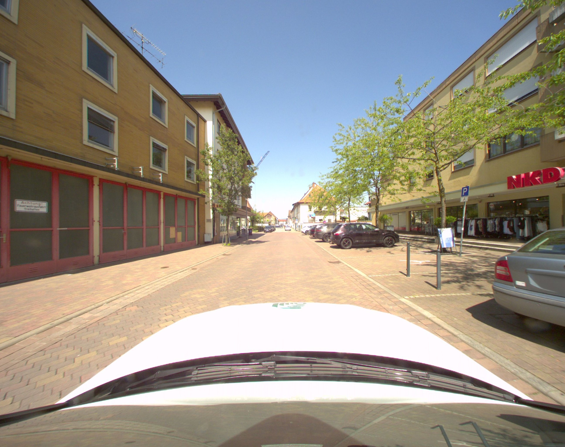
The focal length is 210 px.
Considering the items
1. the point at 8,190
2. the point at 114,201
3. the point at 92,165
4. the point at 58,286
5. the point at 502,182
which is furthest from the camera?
the point at 502,182

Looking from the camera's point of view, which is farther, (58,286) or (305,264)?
(305,264)

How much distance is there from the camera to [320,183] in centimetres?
3360

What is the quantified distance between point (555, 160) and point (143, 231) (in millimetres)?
20619

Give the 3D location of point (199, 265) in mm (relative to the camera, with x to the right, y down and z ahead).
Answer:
(-3560, 1746, 8648)

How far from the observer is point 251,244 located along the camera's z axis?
1751 centimetres

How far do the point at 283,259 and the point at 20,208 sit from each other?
8.52 metres

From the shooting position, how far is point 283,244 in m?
16.1

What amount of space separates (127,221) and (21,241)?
12.1 ft

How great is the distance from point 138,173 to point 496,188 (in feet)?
60.6

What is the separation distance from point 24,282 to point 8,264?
2.20ft

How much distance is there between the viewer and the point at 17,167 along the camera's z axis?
20.3 feet

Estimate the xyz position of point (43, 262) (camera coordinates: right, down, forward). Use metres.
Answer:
(-7.67, 1.23, 6.66)

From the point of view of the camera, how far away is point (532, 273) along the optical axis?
264 centimetres

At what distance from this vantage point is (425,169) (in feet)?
55.2

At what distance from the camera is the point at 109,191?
29.5 feet

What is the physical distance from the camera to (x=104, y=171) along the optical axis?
8078 mm

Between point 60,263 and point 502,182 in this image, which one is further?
point 502,182

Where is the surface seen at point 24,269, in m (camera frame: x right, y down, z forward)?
(-7.74, 1.36, 6.26)

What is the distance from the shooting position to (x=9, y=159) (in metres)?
5.94

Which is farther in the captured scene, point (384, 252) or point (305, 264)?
point (384, 252)

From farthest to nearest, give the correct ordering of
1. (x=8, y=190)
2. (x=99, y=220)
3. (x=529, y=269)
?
(x=99, y=220)
(x=8, y=190)
(x=529, y=269)

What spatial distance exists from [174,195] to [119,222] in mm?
4338
